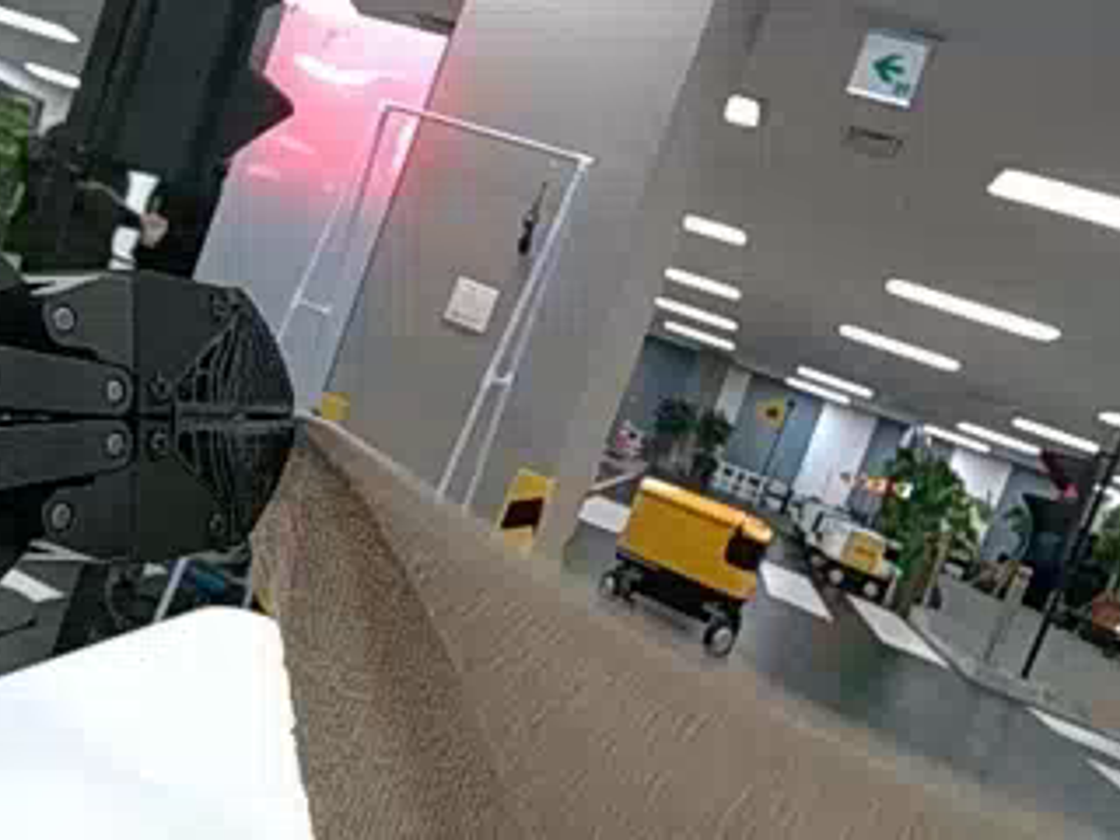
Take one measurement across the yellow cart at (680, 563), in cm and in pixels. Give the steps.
Real size ~ 72.3 cm
Opposite edges: (620, 539), (752, 593)
Size in the image = sqrt((752 - 620)**2 + (593 - 539)**2) = 143 px
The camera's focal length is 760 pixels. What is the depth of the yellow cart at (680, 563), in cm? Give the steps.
Depth = focal length * real size / size in the image = 760 * 72.3 / 143 = 384.3 cm
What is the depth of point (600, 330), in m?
2.000
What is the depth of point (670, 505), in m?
3.935
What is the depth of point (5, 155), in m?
8.520
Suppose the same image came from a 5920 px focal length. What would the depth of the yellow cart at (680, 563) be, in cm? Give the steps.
Depth = focal length * real size / size in the image = 5920 * 72.3 / 143 = 2993.1 cm
